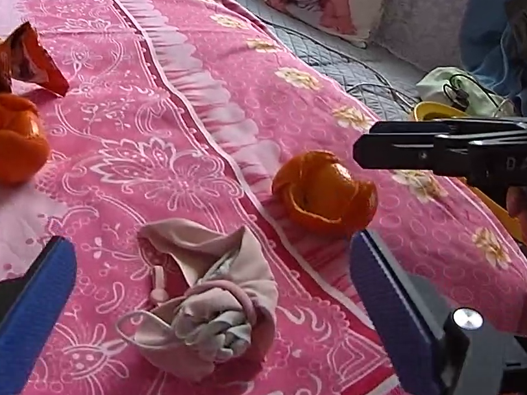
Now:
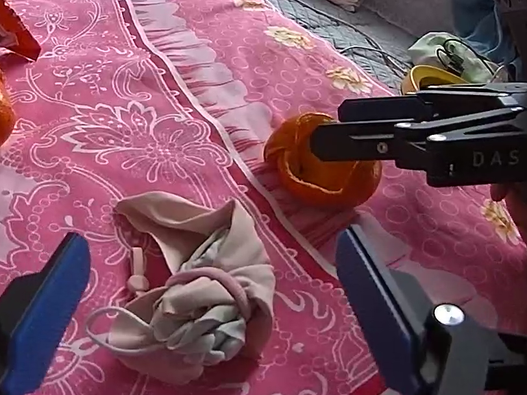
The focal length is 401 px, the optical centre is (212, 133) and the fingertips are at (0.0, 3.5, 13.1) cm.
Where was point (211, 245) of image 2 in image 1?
[223, 263]
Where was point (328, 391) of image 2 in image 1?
[321, 389]
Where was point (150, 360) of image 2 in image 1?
[171, 356]
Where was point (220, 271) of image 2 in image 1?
[230, 283]
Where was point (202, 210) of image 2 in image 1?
[215, 234]
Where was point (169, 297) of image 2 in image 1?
[188, 303]
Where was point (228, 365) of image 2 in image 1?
[235, 365]
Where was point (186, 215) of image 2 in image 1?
[202, 238]
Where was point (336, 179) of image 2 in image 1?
[336, 210]
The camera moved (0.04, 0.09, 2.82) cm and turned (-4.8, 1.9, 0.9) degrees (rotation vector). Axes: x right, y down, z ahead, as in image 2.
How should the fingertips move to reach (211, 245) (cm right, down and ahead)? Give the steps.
In image 1: (223, 263)
Lens distortion: too large to triangulate
Estimated depth ≈ 14.0 cm
Right of the camera = (x − centre x) × depth ÷ focal length = (211 − 212) × 14.0 ÷ 401 = 0.0 cm
Down from the camera = (y − centre y) × depth ÷ focal length = (245 − 133) × 14.0 ÷ 401 = 3.9 cm
From the fingertips = (right, down, depth) − fingertips = (0.0, 3.9, 14.0) − (0.0, 3.5, 13.1) = (0.0, 0.4, 0.9) cm
Between the fingers? maybe
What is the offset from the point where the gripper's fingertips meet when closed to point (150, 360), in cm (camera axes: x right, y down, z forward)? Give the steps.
In image 1: (171, 356)
Lens distortion: large, but it has little effect on this depth
With the camera's turn undone = (171, 356) rotated by (4.8, -1.9, -0.9) degrees = (163, 315)
Parallax in y = 315 − 360 = -45 px
Pixels from centre = 315 − 133 = 182 px
Depth = (focal length × move down − pixels from centre × move ahead) ÷ parallax = (401 × 0.09 − 182 × 2.82) ÷ (-45) = (36.09 − 513.24) ÷ (-45) = -477.15 ÷ (-45) = 10.6 cm
Right of the camera ≈ -1.9 cm
Down from the camera ≈ 6.9 cm
From the fingertips = (right, down, depth) − fingertips = (-1.9, 6.9, 10.6) − (0.0, 3.5, 13.1) = (-1.9, 3.4, -2.5) cm
Between the fingers? no
